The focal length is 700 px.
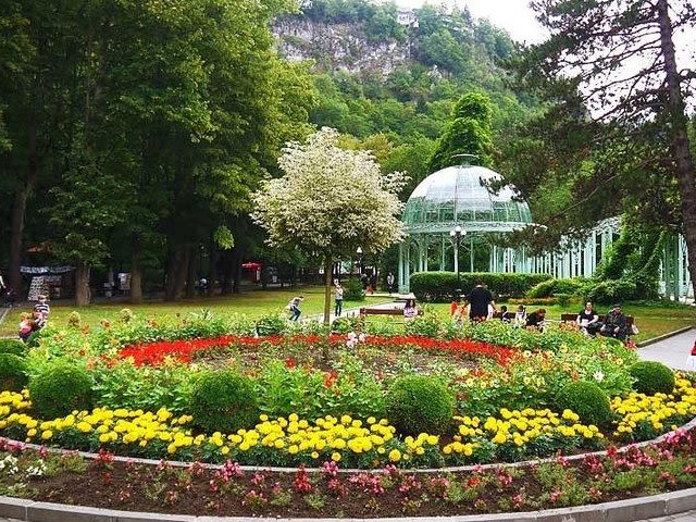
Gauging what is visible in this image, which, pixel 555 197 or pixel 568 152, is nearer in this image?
pixel 568 152

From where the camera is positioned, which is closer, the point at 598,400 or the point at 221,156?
the point at 598,400

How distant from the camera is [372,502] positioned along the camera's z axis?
6.10 m

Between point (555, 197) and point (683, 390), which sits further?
point (555, 197)

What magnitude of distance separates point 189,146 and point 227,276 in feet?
45.5

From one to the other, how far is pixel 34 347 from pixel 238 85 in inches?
975

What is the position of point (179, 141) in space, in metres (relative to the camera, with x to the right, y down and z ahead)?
(-8.21, -5.82, 34.36)

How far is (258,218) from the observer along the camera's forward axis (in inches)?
679

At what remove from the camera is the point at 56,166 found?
36.1m

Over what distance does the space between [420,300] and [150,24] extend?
19.7m

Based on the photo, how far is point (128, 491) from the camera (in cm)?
632

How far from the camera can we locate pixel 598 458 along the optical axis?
728cm

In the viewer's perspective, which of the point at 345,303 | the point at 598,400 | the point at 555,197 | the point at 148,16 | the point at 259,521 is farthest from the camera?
the point at 555,197

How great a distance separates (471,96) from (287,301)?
109ft

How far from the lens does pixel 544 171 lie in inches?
948

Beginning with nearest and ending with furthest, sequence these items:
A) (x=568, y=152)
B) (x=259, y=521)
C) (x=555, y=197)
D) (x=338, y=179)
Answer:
1. (x=259, y=521)
2. (x=338, y=179)
3. (x=568, y=152)
4. (x=555, y=197)

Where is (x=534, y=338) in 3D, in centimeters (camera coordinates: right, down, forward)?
(389, 162, 1463)

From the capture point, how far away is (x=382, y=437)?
7378 millimetres

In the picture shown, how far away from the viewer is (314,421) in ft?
26.0

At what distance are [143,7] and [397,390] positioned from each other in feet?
86.4

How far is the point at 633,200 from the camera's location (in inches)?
949

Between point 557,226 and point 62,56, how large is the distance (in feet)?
75.9

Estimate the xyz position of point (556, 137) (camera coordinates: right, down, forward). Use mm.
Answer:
(7041, -4173, 23739)
